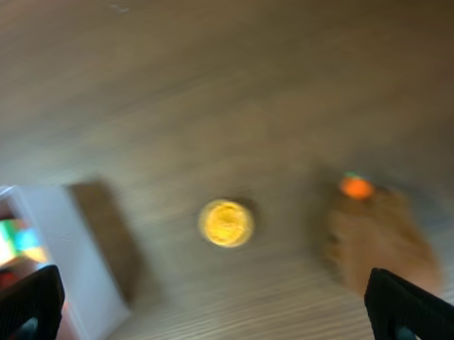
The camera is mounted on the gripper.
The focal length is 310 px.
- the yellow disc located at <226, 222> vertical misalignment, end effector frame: 128 mm down
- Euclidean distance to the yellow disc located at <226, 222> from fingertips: 255 mm
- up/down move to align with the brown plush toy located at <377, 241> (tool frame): 101 mm down
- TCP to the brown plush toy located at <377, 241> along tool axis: 150 mm
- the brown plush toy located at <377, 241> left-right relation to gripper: Right
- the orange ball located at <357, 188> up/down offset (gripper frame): 73 mm down
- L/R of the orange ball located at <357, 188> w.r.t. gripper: Right
